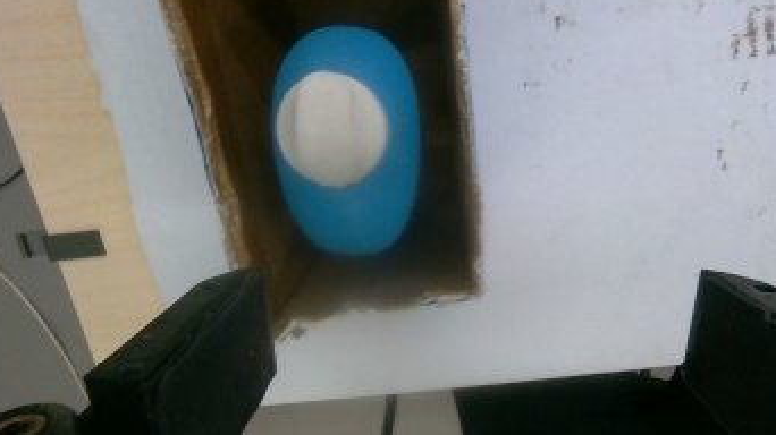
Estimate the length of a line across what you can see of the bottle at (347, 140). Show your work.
Actual span ≈ 8.5 cm
Opposite edges: (347, 26), (347, 254)
Span in the image = 254 - 26 = 228 px
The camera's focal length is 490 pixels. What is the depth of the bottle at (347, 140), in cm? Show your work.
Distance = focal length * actual span / span in the image = 490 * 8.5 / 228 = 18.3 cm
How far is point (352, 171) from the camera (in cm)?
16.3
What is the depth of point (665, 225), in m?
0.367
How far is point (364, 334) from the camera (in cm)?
39.8
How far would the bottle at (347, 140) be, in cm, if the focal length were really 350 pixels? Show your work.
Distance = focal length * actual span / span in the image = 350 * 8.5 / 228 = 13.0 cm
